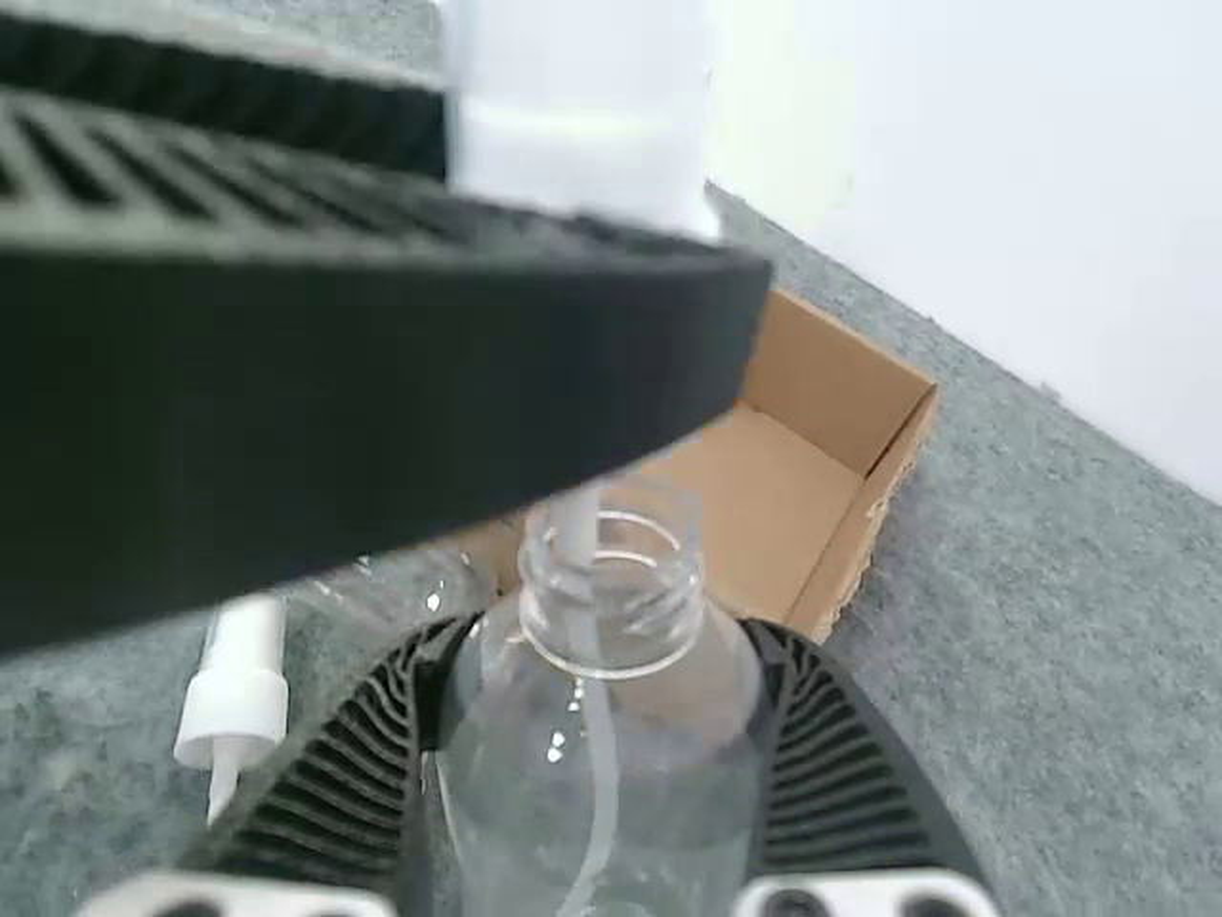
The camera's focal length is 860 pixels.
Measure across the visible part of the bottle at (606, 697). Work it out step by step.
Actual span ≈ 4.1 cm
Edges: (445, 697), (764, 697)
Apparent span = 764 − 445 = 319 px
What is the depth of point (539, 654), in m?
0.103
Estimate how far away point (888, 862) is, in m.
0.080
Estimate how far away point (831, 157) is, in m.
0.496
